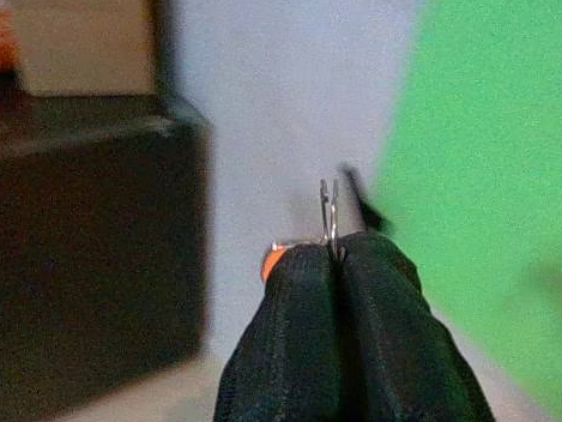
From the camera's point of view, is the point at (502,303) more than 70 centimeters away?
no
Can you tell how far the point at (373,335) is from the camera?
6.5 centimeters
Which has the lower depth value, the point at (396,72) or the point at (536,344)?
the point at (536,344)
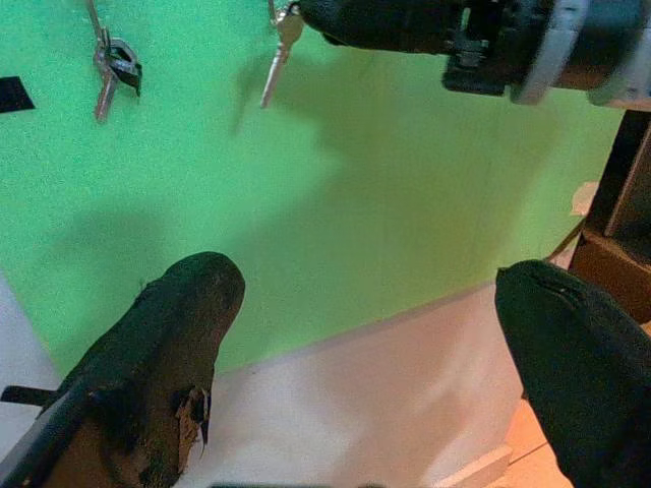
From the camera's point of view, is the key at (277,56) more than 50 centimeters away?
no
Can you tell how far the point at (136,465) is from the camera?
6.1 centimeters
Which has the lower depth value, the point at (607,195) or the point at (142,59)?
the point at (142,59)
